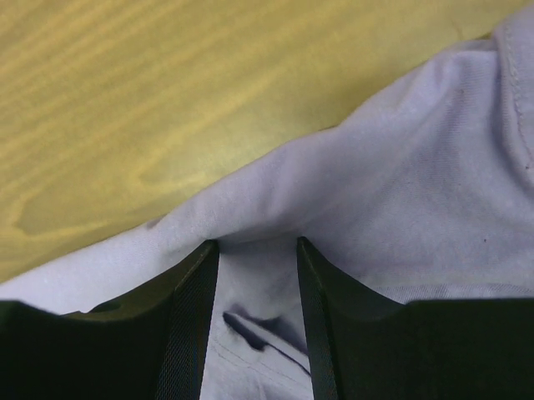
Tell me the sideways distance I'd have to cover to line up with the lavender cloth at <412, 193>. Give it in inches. Estimate: 2.6 in to the right.
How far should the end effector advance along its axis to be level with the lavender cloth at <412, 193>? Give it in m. Still 0.008 m.
